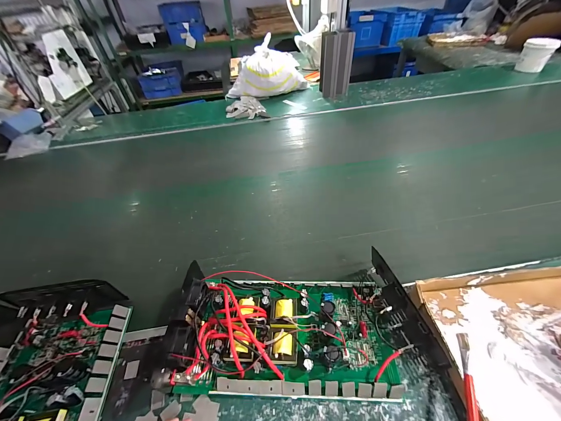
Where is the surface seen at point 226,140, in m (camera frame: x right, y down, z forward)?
(-0.241, -0.309, 1.045)

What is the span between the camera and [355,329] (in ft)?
1.31

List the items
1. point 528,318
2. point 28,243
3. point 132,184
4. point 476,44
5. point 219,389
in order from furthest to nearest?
point 476,44 → point 132,184 → point 28,243 → point 528,318 → point 219,389

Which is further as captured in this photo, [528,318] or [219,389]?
[528,318]

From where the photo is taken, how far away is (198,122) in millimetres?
1011

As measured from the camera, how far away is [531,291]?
0.43m

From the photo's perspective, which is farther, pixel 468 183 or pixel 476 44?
pixel 476 44

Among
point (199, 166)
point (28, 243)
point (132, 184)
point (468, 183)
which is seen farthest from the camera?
point (199, 166)

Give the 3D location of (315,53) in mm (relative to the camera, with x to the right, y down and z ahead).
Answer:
(205, -918, 1376)

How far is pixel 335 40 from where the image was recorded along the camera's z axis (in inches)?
38.23

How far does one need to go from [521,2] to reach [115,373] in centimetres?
254.2

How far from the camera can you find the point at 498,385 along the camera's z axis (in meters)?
0.34

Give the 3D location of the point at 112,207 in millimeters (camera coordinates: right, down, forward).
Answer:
(-529, -9, 741)

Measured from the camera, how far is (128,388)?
367 mm

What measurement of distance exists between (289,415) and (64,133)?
4.590ft

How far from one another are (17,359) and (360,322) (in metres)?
0.58

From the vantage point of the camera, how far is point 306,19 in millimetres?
1594

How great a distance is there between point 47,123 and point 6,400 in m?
1.31

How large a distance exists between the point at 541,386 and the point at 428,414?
17.1cm

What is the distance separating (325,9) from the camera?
103.1 centimetres

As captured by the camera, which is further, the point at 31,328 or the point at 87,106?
the point at 87,106

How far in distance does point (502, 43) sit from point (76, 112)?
2708 millimetres

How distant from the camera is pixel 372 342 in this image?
15.18 inches
